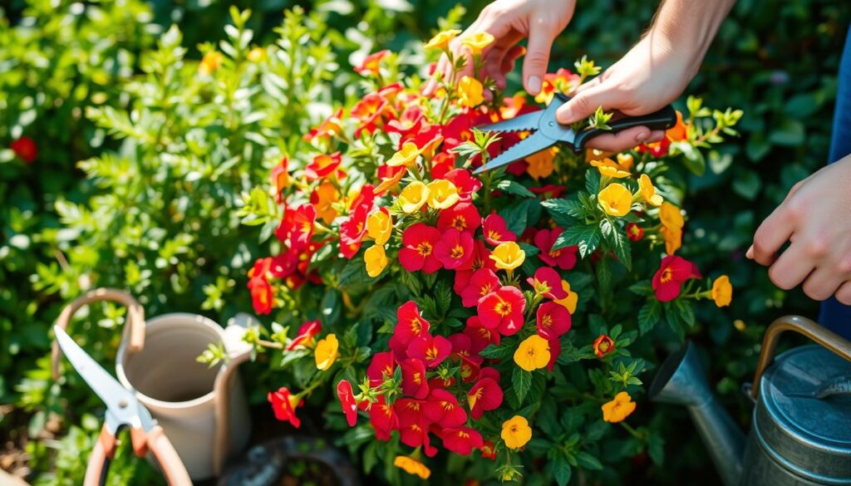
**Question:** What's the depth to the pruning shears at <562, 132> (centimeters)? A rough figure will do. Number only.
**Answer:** 109

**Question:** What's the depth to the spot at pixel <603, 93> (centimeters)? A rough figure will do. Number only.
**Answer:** 107

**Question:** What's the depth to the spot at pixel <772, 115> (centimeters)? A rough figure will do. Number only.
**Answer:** 151

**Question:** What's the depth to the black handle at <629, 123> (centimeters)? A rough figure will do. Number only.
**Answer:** 108

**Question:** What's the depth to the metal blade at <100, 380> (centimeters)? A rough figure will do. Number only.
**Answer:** 113

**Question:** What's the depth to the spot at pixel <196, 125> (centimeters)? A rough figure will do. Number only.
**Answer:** 136

